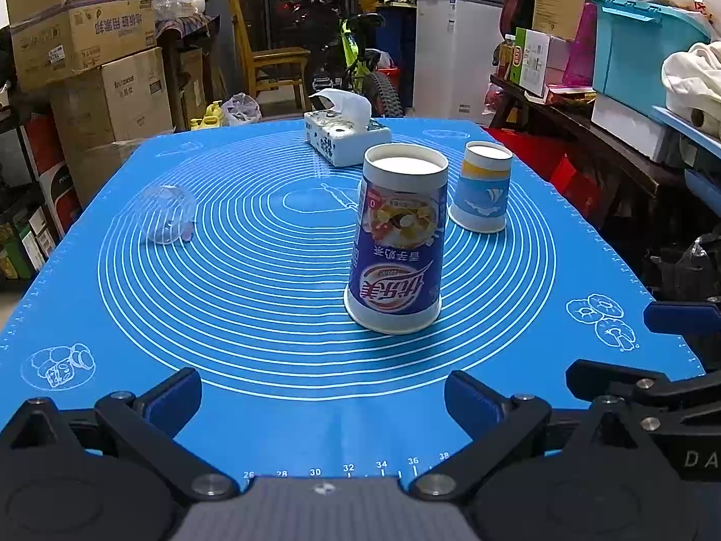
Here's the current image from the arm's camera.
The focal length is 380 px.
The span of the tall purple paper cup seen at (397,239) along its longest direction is 0.14 m.
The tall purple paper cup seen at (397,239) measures 0.06 m across.
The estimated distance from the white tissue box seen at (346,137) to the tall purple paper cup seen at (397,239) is 0.30 m.
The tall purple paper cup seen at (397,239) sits 0.24 m from the camera.
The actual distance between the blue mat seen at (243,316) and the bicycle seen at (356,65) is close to 1.19 m.
